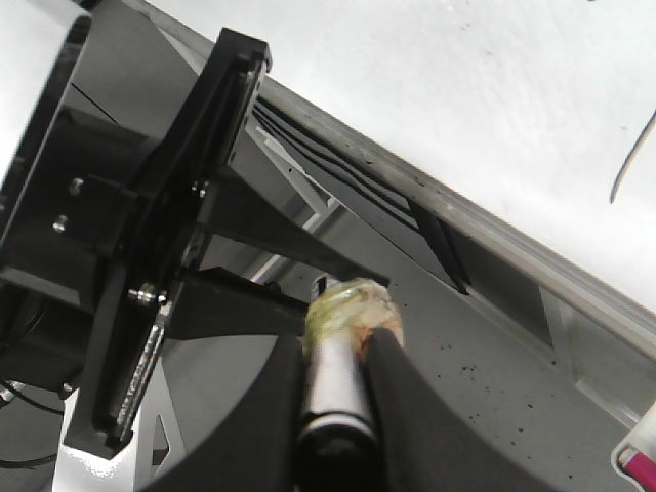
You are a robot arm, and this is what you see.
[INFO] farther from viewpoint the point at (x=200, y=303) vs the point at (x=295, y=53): The point at (x=295, y=53).
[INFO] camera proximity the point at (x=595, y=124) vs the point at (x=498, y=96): The point at (x=595, y=124).
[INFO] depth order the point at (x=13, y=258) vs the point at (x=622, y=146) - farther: The point at (x=622, y=146).
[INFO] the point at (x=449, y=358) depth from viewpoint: 1.12 m.
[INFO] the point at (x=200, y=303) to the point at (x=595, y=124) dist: 0.18 m.
